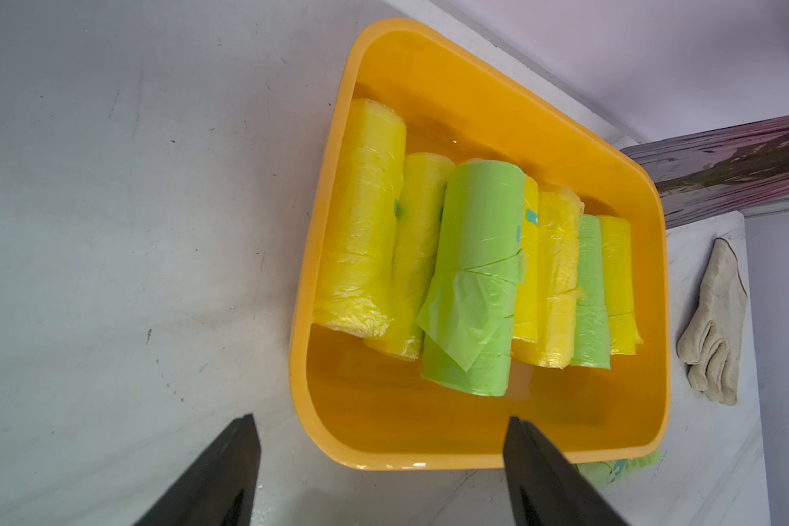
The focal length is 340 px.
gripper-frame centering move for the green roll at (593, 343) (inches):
7 right / 5 down
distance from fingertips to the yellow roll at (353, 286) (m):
0.10
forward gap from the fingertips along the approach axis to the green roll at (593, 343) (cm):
17
